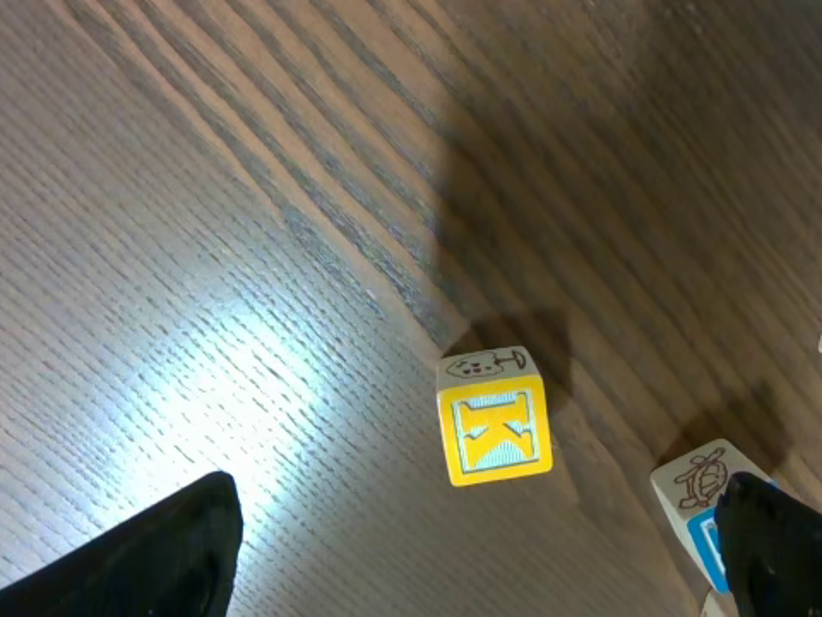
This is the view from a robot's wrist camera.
Would a 0.7 in slot accommodate the wooden cube at [492, 401] widthwise? Answer yes or no.
=> no
Depth reading at the white cube at [689, 480]?
=> about 7.2 in
